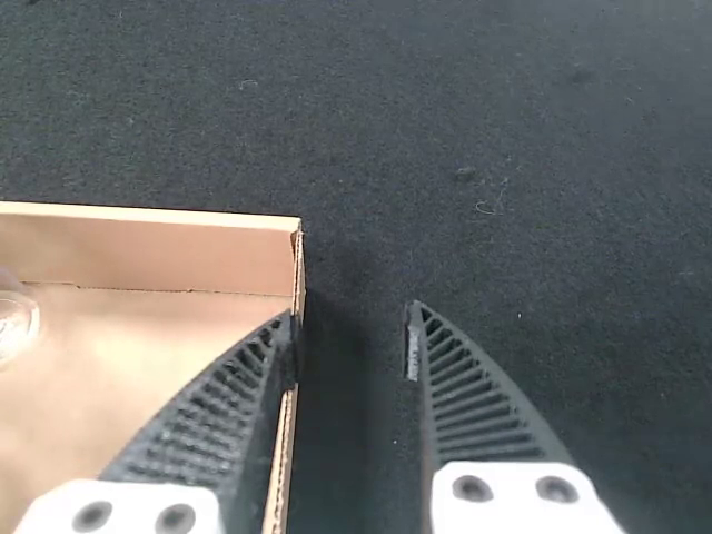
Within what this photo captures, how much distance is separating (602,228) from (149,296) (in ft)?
0.699

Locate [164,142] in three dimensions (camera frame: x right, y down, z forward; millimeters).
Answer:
(-100, -64, 273)

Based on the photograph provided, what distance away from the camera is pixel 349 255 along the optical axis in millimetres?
237

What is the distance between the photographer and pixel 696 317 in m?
0.218

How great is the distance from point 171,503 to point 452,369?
0.212 ft

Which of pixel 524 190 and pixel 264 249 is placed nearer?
pixel 264 249

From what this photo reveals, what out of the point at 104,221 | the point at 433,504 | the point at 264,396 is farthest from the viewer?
the point at 104,221

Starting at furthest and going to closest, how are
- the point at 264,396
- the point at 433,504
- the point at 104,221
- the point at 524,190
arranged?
the point at 524,190, the point at 104,221, the point at 264,396, the point at 433,504

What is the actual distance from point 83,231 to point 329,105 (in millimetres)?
153

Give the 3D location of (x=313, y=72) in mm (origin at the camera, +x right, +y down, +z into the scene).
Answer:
(-22, -112, 302)

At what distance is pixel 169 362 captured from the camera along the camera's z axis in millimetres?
209

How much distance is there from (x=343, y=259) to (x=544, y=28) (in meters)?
0.208

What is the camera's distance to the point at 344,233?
244mm

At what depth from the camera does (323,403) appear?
0.202 meters

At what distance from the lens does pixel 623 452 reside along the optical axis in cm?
19.1

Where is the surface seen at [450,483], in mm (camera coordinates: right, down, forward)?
(16, 36, 81)

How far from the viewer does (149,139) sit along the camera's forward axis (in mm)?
275

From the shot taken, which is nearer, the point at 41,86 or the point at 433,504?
the point at 433,504

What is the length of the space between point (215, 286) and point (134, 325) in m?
0.038

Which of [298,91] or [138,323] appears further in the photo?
[298,91]

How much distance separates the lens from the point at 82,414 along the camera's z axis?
19.9 centimetres

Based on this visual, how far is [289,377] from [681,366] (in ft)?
0.562

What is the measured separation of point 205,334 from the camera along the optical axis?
215 mm
